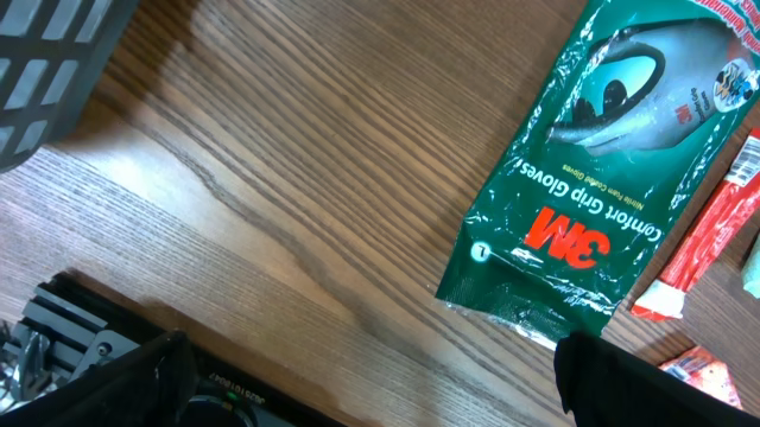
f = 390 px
**Question:** How far is the green pack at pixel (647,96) beyond where the jaws currently end, along the gripper axis? Tell me briefly.
**Answer:** 174mm from the fingertips.

**Question:** In 3D, how far are the fingertips from the packet at pixel (732,205)? Tell me briefly.
**Answer:** 307mm from the fingertips.

**Question:** Does the end effector have to travel left to line up with the green pack? (yes/no)
**Answer:** No.

